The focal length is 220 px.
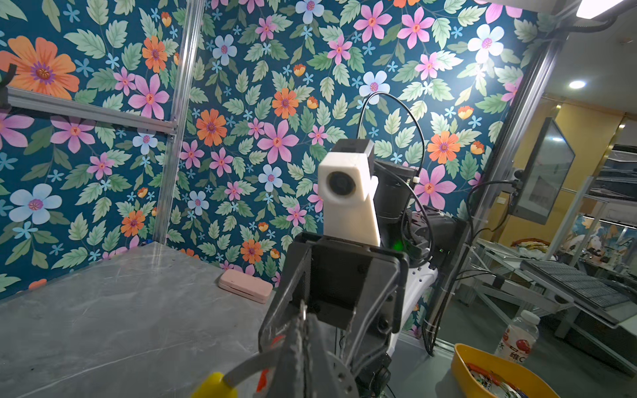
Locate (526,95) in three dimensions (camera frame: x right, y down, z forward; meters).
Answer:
(0.586, -0.264, 0.589)

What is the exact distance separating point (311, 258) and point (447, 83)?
0.697 meters

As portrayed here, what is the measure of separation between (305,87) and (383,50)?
0.245 meters

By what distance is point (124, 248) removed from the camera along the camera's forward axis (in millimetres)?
754

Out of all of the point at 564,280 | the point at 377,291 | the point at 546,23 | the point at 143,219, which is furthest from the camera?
the point at 143,219

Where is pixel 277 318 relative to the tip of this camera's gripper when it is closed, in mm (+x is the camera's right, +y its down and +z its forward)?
(-17, 20, 50)

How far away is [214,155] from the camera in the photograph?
804 millimetres

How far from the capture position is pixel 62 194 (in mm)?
542

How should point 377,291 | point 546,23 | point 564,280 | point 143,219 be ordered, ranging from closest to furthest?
point 377,291 < point 564,280 < point 546,23 < point 143,219

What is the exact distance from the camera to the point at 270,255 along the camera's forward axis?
825 mm

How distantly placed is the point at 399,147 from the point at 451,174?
170 mm

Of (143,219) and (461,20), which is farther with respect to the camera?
(143,219)

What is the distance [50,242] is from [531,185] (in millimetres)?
1166

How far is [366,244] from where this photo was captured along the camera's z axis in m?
0.197

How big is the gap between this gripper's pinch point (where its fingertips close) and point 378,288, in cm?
7.9

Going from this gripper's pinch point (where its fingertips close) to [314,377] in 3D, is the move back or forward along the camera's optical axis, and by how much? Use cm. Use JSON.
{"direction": "back", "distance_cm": 3.1}

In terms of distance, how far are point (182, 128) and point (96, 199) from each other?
333 mm

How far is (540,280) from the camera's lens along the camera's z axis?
18.13 inches

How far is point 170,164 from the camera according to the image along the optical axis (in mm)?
816

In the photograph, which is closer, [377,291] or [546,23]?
[377,291]

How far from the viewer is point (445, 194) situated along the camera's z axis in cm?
68.1

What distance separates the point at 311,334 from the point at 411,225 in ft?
0.821

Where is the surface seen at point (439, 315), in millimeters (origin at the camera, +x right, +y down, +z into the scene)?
(412, 328, 681)

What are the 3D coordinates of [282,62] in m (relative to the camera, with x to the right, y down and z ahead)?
(-0.075, -0.412, 0.707)

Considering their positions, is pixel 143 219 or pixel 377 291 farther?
pixel 143 219

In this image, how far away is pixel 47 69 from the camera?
448 millimetres

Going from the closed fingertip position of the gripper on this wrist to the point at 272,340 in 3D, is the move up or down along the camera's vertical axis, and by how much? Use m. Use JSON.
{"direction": "down", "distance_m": 0.028}
